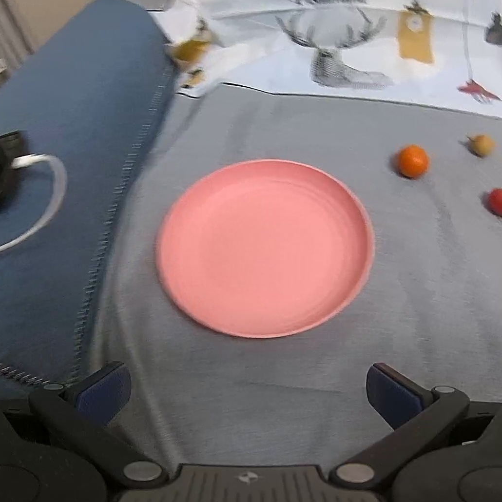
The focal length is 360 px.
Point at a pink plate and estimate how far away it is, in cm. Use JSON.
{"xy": [267, 245], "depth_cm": 35.3}
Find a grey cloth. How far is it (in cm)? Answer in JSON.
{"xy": [473, 300], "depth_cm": 30.4}
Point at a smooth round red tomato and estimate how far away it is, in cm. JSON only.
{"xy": [500, 199], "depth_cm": 33.5}
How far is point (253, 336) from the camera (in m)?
0.293
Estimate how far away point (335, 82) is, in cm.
48.0
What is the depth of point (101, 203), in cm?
33.6
